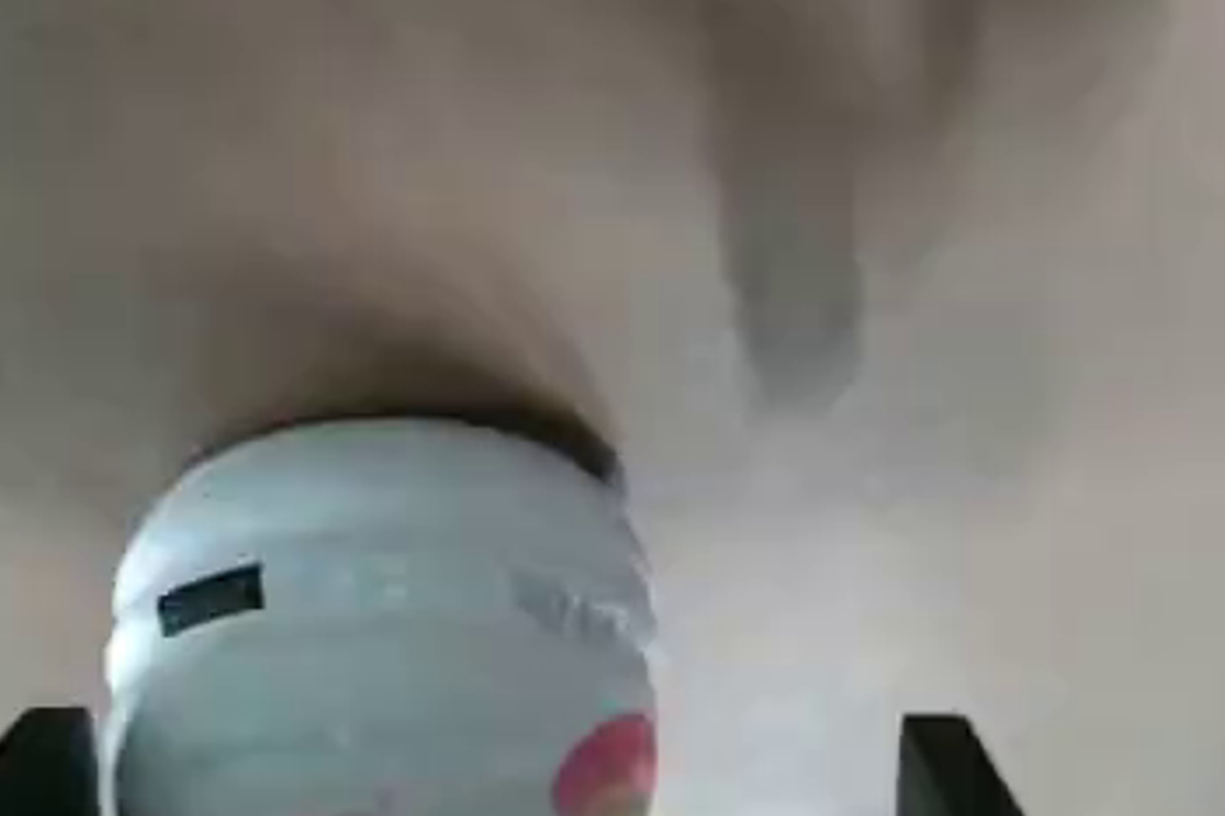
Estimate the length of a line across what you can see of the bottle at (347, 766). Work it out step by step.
Real size: about 5.4 cm
Endpoints: (106, 766), (652, 766)
Size in pixels = 652 - 106 = 546 px
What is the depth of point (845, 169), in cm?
12.3
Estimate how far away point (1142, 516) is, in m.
0.188
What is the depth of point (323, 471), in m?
0.142
